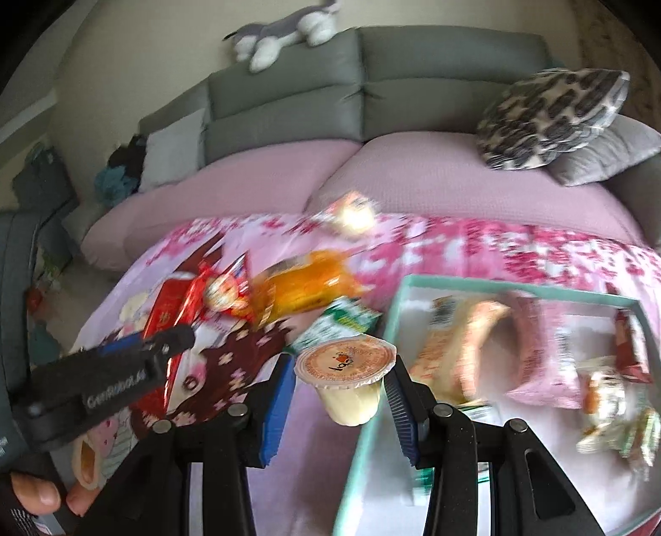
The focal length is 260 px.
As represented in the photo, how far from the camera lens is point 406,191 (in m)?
0.416

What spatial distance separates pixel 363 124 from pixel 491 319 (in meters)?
0.898

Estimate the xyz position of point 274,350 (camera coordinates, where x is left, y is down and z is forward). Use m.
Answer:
(0.053, 0.076, 0.231)

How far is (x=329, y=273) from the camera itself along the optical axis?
0.800 feet

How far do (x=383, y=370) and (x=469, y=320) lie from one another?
9.6 cm

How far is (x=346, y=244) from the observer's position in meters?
0.333

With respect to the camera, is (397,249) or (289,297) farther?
(397,249)

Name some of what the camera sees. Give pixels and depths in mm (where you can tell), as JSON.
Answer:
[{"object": "small clear-wrapped bun", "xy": [354, 213]}, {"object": "teal tray", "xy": [538, 431]}, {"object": "orange packet", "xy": [307, 286], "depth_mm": 241}, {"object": "orange lid", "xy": [347, 375], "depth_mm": 102}, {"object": "red chip bag", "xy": [228, 286], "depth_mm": 254}]

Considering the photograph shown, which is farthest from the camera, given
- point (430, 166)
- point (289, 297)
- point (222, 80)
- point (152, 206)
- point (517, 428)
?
point (222, 80)

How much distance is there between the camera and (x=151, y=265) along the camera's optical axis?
40.3 centimetres

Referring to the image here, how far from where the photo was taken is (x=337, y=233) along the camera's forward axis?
350mm

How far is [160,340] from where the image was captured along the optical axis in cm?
12.6

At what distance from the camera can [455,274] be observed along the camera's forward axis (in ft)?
0.839

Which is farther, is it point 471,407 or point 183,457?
point 471,407

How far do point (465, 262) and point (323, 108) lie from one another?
0.864 meters

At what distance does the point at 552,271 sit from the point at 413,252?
17.7 cm

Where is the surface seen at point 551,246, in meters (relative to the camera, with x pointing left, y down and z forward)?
(-0.292, -0.036, 0.254)

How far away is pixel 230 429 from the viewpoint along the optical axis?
0.064 metres
